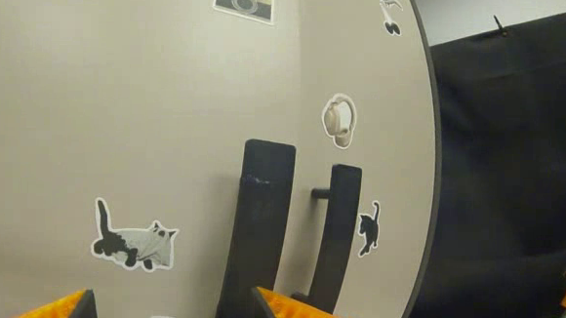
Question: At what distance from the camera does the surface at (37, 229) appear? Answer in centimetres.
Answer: 13.6 centimetres

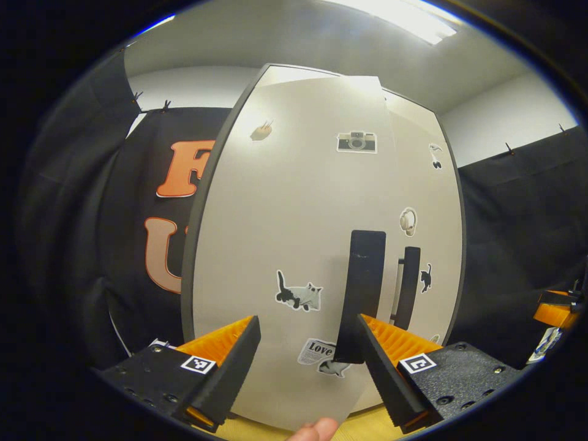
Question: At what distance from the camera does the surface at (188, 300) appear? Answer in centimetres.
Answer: 22.2 centimetres

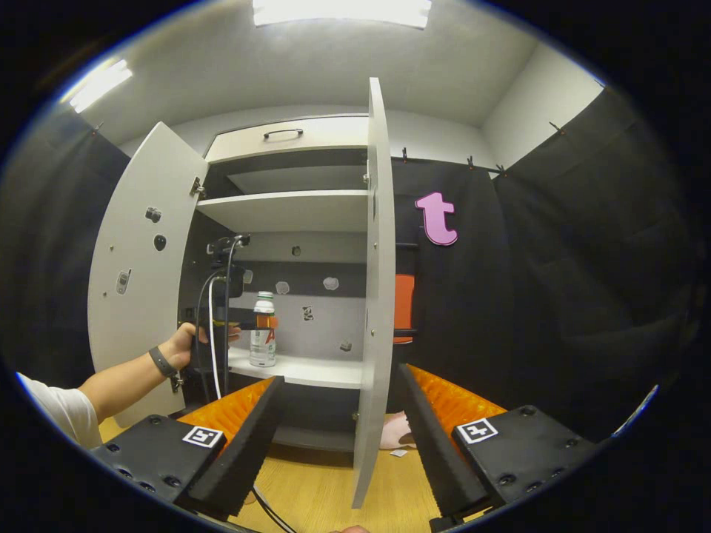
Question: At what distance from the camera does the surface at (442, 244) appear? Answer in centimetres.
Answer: 100.9 centimetres

